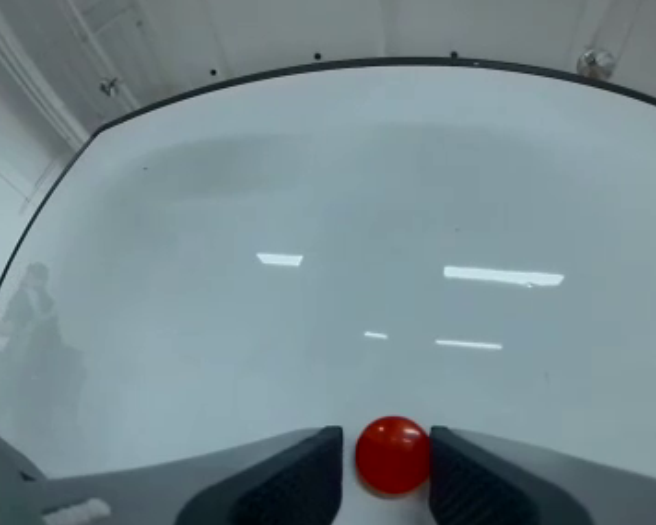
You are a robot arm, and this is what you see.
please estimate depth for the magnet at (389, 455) around 0.095 m
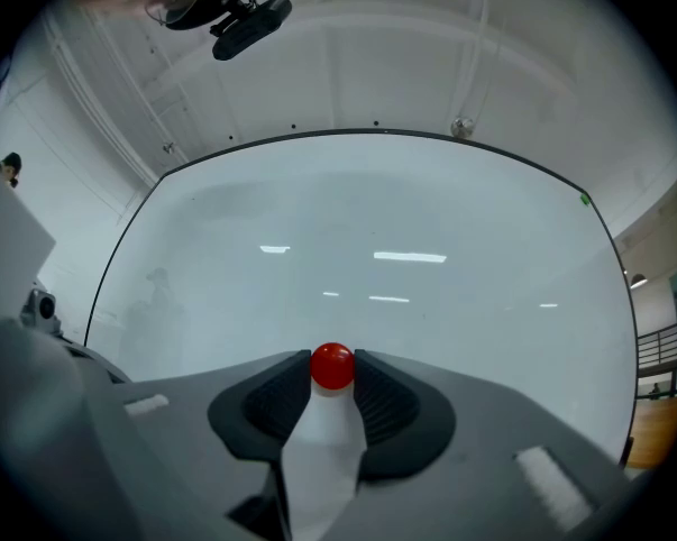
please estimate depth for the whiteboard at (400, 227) around 0.157 m
